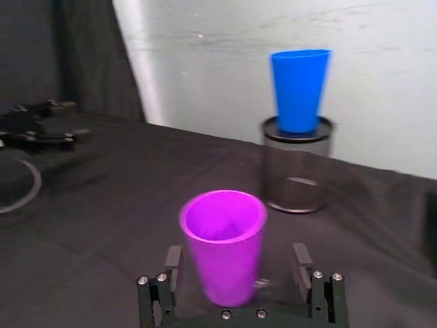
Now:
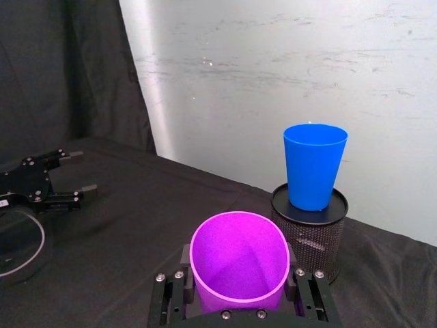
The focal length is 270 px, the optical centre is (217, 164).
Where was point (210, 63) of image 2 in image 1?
[200, 35]
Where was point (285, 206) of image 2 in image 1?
[273, 131]
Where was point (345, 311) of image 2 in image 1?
[335, 230]
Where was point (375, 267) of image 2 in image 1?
[364, 195]
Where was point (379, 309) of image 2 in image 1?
[367, 226]
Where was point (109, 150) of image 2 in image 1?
[101, 122]
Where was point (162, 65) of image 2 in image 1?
[152, 42]
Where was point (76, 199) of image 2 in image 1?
[69, 139]
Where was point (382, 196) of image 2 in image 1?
[373, 156]
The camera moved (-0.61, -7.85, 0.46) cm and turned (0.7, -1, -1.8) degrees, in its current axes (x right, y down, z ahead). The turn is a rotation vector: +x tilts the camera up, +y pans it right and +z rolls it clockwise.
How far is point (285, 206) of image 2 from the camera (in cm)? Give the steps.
Same point in image 1: (273, 131)
Lens distortion: small
Corrected for the turn = (273, 131) rotated by (-0.7, 1, 1.8) degrees = (279, 136)
Disparity in y = 136 - 206 = -70 px
Pixels from centre = 136 - 164 = -28 px
Depth = (focal length * move down - pixels from centre * move ahead) / disparity = (270 * (-7.85) - (-28) * 0.46) / (-70) = (-2119.5 - (-12.88)) / (-70) = -2106.62 / (-70) = 30.1 cm
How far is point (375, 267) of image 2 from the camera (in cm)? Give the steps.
Same point in image 1: (364, 195)
Lens distortion: small
Corrected for the turn = (364, 195) rotated by (-0.7, 1, 1.8) degrees = (369, 203)
Disparity in y = 203 - 267 = -64 px
Pixels from centre = 203 - 164 = 39 px
Depth = (focal length * move down - pixels from centre * move ahead) / disparity = (270 * (-7.85) - 39 * 0.46) / (-64) = (-2119.5 - 17.94) / (-64) = -2137.44 / (-64) = 33.4 cm
